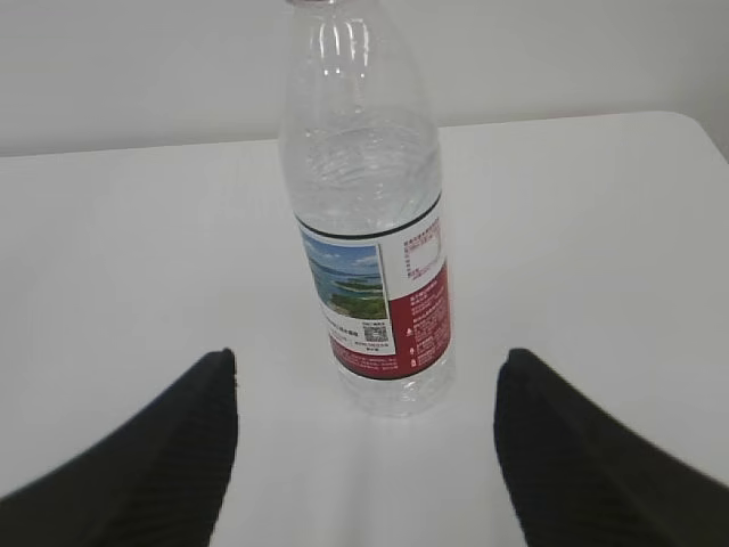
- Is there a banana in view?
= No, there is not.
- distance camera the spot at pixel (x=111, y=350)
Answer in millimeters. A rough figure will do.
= 359
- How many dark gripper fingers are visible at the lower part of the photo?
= There are two dark gripper fingers visible.
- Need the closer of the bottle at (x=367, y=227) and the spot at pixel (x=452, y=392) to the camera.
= bottle at (x=367, y=227)
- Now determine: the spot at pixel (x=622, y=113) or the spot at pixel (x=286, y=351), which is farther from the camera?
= spot at pixel (x=622, y=113)
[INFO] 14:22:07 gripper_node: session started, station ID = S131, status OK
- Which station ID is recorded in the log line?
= The station ID is S131.
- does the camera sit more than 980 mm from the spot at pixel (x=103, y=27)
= nope
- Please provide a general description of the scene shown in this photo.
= A clear plastic bottle with a printed label in red, white and a landscape picture stands upright on a plain, pale surface. Two dark gripper fingers extend into view from the lower left and lower right. The background beyond the surface is also pale and plain.
